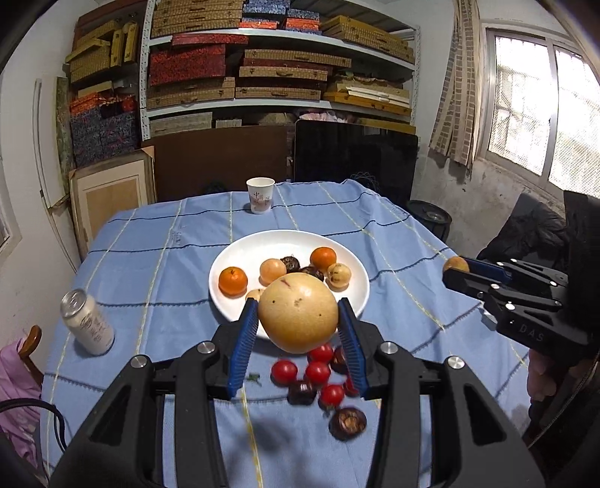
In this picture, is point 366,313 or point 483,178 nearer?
point 366,313

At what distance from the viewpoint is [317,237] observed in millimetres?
465

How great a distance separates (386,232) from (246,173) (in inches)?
40.73

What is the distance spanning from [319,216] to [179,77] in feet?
3.60

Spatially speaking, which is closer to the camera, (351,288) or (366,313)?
(366,313)

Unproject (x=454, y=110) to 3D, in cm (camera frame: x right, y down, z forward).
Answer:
(105.2, -91.0, 106.3)

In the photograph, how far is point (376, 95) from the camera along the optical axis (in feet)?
4.20

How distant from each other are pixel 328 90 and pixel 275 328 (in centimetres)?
165.0

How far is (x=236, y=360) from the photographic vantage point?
0.248 feet

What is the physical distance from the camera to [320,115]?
133.8cm

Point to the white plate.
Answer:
[349,263]

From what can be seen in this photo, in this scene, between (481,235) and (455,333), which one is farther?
(481,235)

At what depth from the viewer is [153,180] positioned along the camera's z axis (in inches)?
44.22

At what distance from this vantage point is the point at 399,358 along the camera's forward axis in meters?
0.07

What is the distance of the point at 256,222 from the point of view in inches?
22.58

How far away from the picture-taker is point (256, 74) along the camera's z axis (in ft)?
3.43

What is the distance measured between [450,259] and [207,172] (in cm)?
135.4

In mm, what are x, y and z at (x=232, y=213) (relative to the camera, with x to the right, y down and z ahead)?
(-173, -94, 605)

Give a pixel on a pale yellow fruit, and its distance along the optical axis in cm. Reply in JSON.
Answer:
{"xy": [298, 312], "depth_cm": 10.5}
